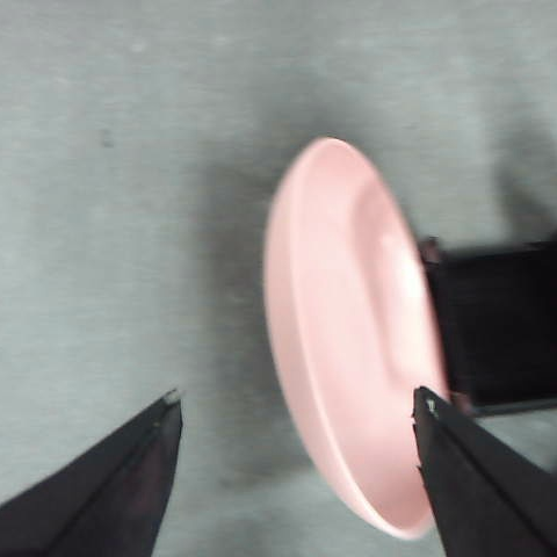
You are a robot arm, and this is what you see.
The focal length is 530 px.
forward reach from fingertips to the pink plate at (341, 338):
16.7cm.
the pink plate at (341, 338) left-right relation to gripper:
Right.
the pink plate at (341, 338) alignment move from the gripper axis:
2.4cm to the right, 6.7cm down.
